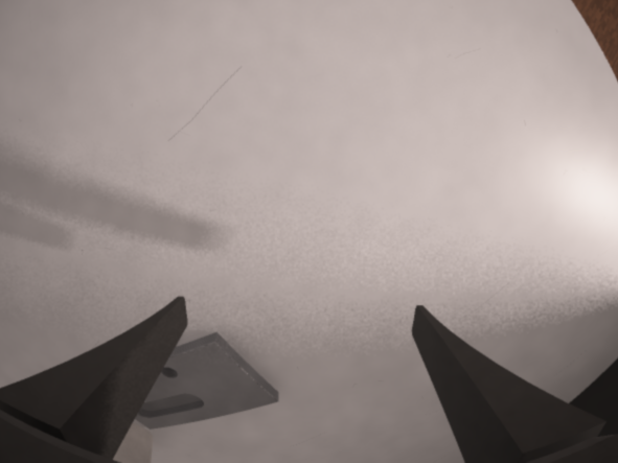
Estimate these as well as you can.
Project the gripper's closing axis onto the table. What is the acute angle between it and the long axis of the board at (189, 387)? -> 29 degrees.
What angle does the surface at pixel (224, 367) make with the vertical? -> 90 degrees.
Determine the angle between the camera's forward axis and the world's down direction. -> 29 degrees.
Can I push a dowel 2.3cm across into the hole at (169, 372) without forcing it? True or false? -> False.
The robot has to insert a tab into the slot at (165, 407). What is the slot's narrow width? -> 2.3cm.
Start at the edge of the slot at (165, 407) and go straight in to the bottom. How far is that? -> 0.8cm.
